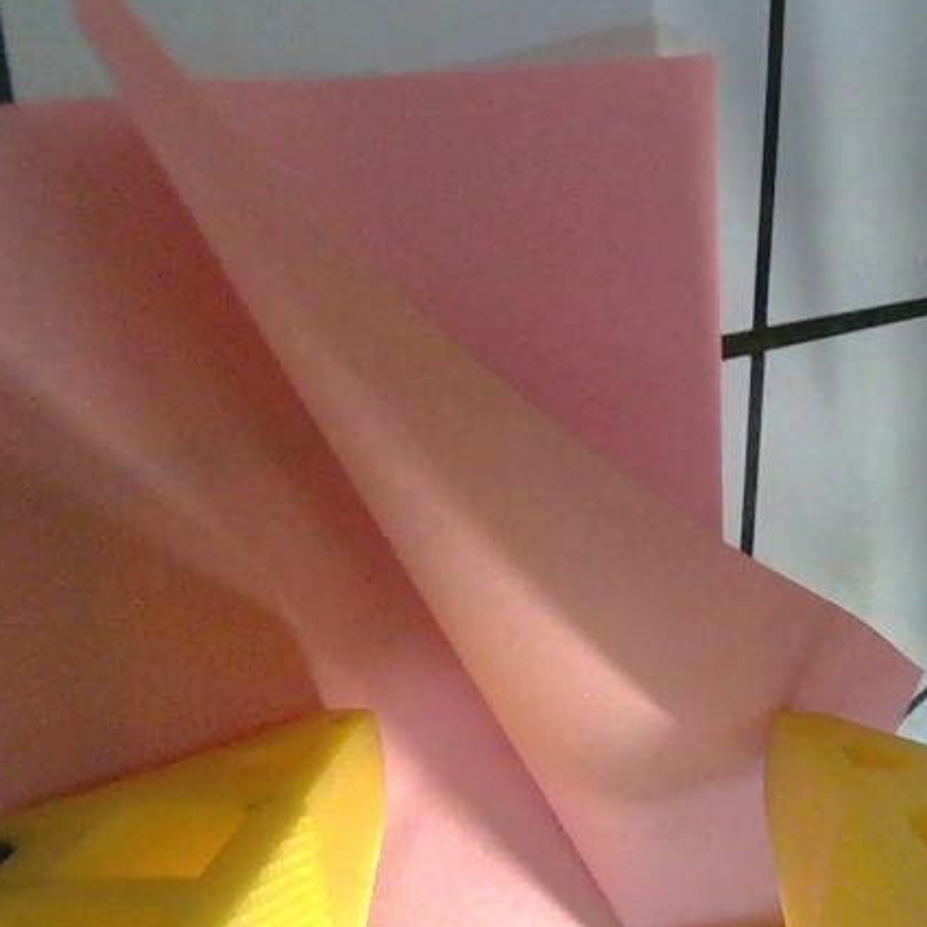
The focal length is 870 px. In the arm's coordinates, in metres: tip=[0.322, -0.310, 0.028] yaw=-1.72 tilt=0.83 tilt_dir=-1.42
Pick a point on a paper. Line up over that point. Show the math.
Paper: pixel (134, 485)
Spot straight below the gripper: (523, 723)
Gap right in the image ≈ -0.035 m
Gap up in the image ≈ 0.034 m
Image right, in the arm's axes = (cos(yaw), sin(yaw)) = (cos(-1.72), sin(-1.72)) = (-0.149, -0.989)
Image up, in the arm's axes = (-sin(yaw), cos(yaw)) = (0.989, -0.149)
Move = gap right · image right + gap up · image up = -0.035 · (-0.149, -0.989) + 0.034 · (0.989, -0.149) = (0.039, 0.030) m
New position = tip + move = (0.322, -0.310) + (0.039, 0.030) = (0.361, -0.280) m
Length of the move = √(0.039² + 0.030²) = 0.049 m
Lined up before moving (within 0.02 m)? 0.049 ≥ 0.02, so no
